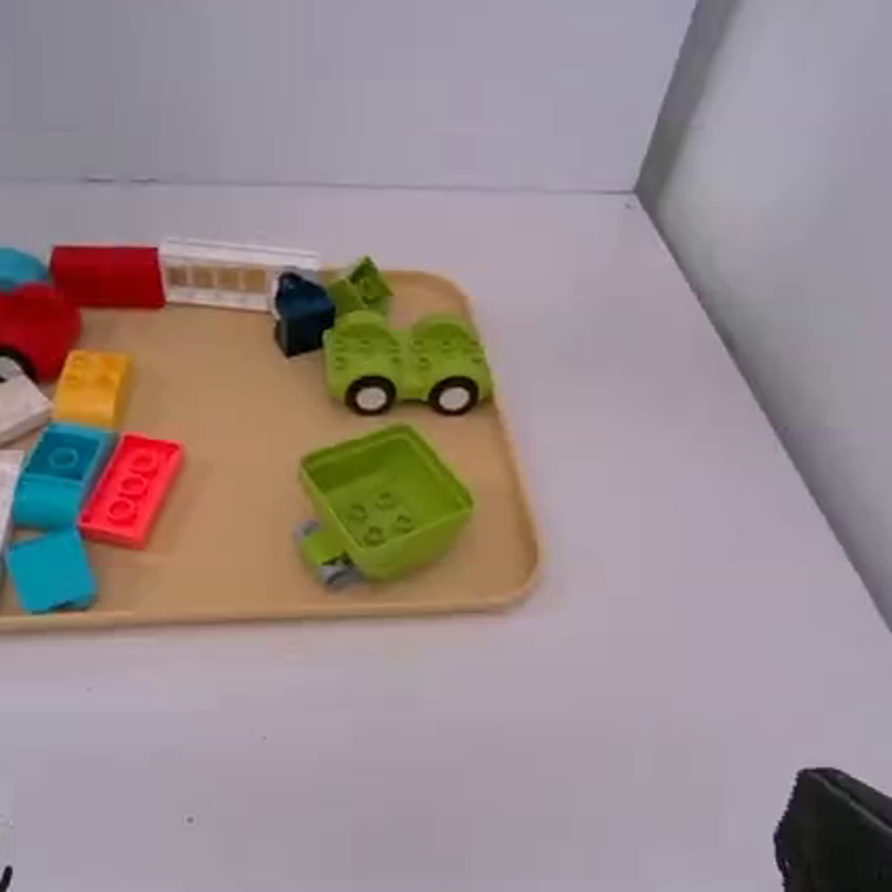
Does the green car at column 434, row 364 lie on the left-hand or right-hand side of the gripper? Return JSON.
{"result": "right"}
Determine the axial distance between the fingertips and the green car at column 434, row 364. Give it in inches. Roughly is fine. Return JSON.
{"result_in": 16}
